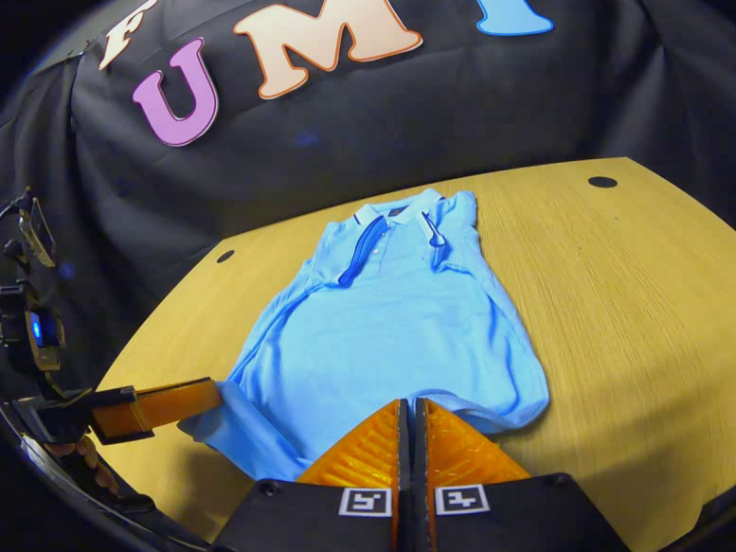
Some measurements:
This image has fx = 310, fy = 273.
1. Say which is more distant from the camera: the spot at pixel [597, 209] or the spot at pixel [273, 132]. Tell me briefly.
I think the spot at pixel [273, 132].
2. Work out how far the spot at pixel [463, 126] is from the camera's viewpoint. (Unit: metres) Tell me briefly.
Approximately 0.519 meters.
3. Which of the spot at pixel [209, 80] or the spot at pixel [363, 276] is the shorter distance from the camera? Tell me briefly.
Going with the spot at pixel [363, 276].
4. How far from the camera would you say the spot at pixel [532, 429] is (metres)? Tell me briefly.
About 0.171 meters.
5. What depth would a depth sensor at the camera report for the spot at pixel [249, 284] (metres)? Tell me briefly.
Approximately 0.526 meters.
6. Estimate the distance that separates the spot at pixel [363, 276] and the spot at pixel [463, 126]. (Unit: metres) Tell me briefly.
My estimate is 0.408 meters.
